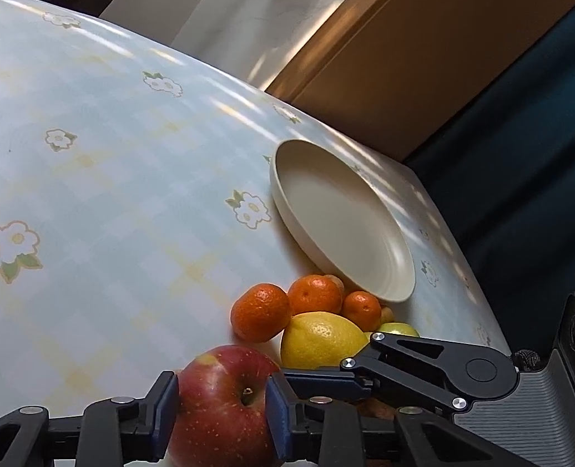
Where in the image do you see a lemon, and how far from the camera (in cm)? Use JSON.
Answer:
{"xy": [319, 339], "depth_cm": 23.6}

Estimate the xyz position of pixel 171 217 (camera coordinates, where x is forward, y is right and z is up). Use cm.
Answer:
(28.0, -8.0, 1.2)

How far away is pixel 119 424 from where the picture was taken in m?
0.085

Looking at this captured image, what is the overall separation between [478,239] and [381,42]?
1.454 feet

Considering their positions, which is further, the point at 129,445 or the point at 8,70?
the point at 8,70

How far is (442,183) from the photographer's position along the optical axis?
2.818 feet

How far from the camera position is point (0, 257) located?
17.4cm

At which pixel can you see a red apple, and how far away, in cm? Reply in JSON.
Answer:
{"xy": [221, 425], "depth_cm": 13.9}

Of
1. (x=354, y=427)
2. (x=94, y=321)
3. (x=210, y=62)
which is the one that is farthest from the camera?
(x=210, y=62)

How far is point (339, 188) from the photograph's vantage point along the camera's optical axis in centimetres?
48.6

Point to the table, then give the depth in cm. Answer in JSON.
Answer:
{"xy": [5, 175], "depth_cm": 20.4}

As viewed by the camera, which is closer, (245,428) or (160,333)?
(245,428)

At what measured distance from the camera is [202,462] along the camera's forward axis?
13.5cm

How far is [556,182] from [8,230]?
857mm

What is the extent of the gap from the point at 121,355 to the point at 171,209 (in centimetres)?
12.2

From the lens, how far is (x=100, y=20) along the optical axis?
40.9cm

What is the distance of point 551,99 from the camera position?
684 millimetres

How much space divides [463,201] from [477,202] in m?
0.033

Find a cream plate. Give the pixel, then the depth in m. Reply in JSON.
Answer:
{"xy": [344, 219], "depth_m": 0.452}

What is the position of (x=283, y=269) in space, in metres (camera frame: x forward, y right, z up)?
(0.331, -0.003, -0.028)

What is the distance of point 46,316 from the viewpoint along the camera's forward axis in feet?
0.575
